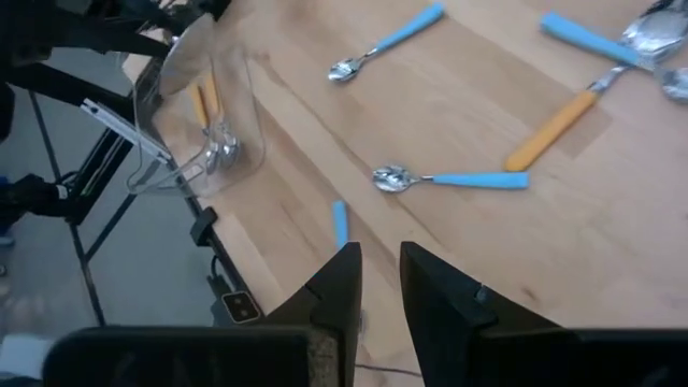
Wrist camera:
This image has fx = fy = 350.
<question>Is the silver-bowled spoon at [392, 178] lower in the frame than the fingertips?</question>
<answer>Nope.</answer>
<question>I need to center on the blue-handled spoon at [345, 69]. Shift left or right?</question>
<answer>The answer is left.</answer>
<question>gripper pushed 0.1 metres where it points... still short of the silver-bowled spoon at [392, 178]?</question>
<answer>yep</answer>
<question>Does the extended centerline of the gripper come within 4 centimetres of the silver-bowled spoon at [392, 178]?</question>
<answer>nope</answer>
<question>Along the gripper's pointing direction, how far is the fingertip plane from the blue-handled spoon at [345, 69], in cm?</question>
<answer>Roughly 36.6 centimetres ahead of the tips.</answer>
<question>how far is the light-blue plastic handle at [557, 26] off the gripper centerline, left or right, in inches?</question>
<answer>It comes to 7.5 inches right.</answer>
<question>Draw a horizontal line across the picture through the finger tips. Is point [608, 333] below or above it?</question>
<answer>Point [608, 333] appears below the finger tips in the picture.</answer>
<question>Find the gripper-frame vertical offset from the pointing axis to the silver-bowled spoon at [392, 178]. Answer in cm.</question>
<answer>You'd move 6.1 centimetres down.</answer>
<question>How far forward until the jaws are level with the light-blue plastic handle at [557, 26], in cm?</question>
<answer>About 26.5 centimetres, forward only.</answer>
